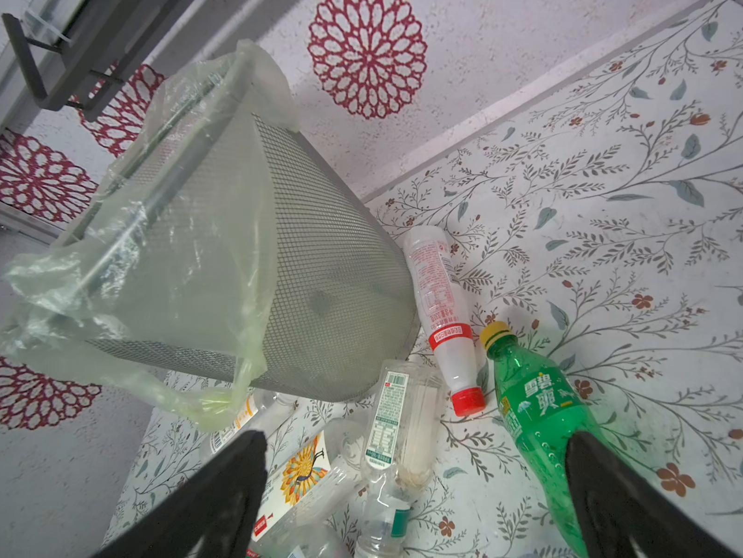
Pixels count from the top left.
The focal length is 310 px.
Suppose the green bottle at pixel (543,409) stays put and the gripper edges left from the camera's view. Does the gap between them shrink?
no
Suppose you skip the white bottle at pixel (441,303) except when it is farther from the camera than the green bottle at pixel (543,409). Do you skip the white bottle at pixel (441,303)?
no
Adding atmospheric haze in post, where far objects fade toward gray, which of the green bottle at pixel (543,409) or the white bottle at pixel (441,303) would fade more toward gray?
the white bottle
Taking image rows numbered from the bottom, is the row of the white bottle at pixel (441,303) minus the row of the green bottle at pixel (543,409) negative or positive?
positive
